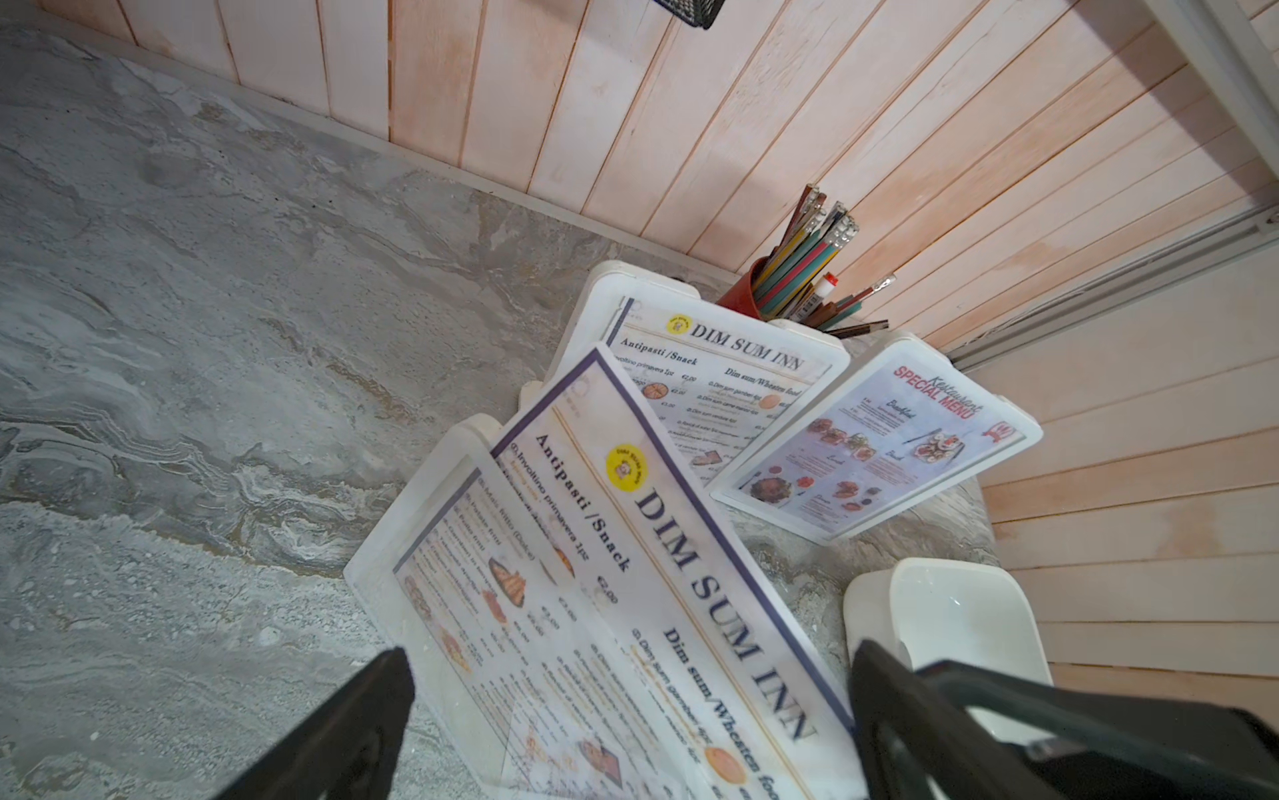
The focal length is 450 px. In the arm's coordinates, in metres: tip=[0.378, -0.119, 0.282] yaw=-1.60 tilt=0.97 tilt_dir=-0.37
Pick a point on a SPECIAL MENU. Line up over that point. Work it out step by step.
SPECIAL MENU: pixel (880, 442)
Spot straight below the gripper: (463, 637)
Offset right in the image ≈ 0.287 m
Offset up in the image ≈ 0.134 m
Image right, in the arm's axes = (cos(yaw), sin(yaw)) = (cos(-1.60), sin(-1.60)) = (-0.029, -1.000)
Image up, in the arm's axes = (-sin(yaw), cos(yaw)) = (1.000, -0.029)
Move = offset right × image right + offset up × image up = 0.287 × (-0.029, -1.000) + 0.134 × (1.000, -0.029) = (0.126, -0.291) m
Target = tip + move = (0.378, -0.119) + (0.126, -0.291) = (0.504, -0.410) m
Distance to move = √(0.126² + (-0.291)²) = 0.317 m
Lined up before the move (within 0.02 m)? 0.317 ≥ 0.02, so no
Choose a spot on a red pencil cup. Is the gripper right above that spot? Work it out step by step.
Red pencil cup: pixel (754, 283)
Spot straight below the gripper: (463, 637)
Offset right in the image ≈ 0.200 m
Offset up in the image ≈ 0.275 m
Image right, in the arm's axes = (cos(yaw), sin(yaw)) = (cos(-1.60), sin(-1.60)) = (-0.029, -1.000)
Image up, in the arm's axes = (-sin(yaw), cos(yaw)) = (1.000, -0.029)
Move = offset right × image right + offset up × image up = 0.200 × (-0.029, -1.000) + 0.275 × (1.000, -0.029) = (0.269, -0.208) m
Target = tip + move = (0.378, -0.119) + (0.269, -0.208) = (0.647, -0.327) m
Distance to move = √(0.269² + (-0.208)²) = 0.340 m
Lined up (within 0.02 m)? 0.340 ≥ 0.02, so no
